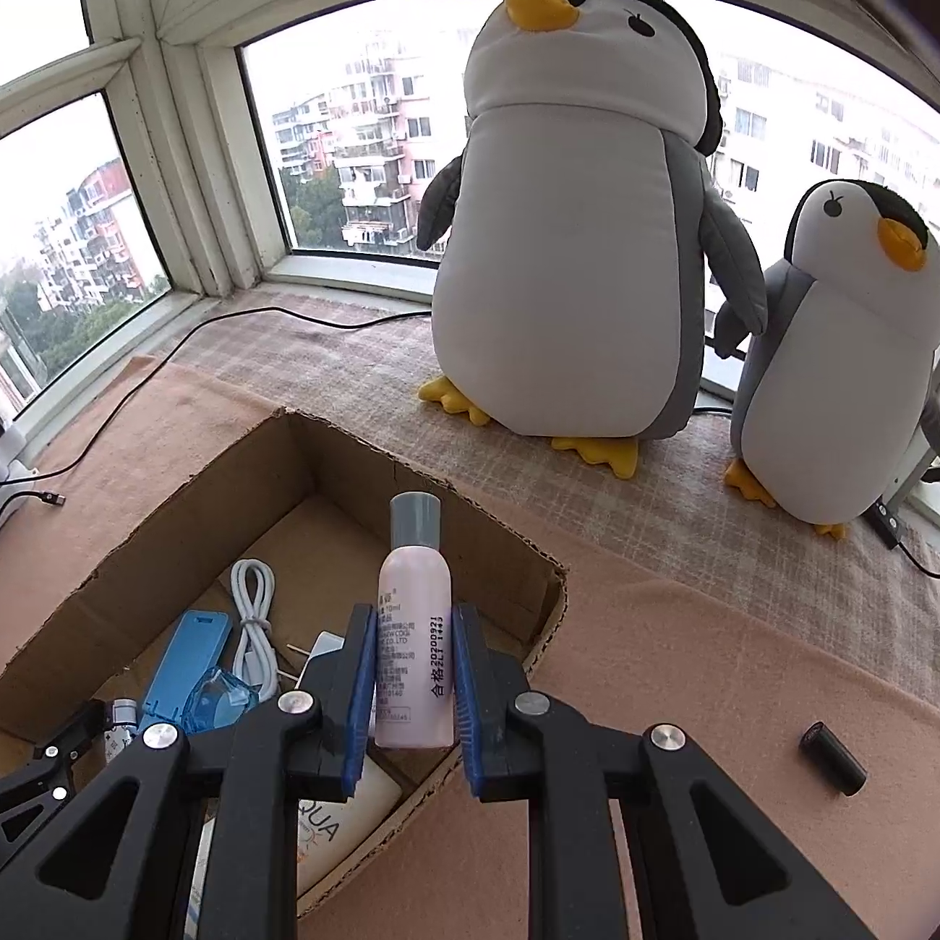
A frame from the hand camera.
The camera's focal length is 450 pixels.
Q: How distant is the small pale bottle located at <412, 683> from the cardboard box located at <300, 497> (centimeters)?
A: It's about 17.7 centimeters.
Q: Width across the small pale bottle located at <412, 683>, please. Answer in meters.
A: Just about 0.018 meters.
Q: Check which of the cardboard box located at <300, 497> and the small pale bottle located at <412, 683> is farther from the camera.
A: Farther: the cardboard box
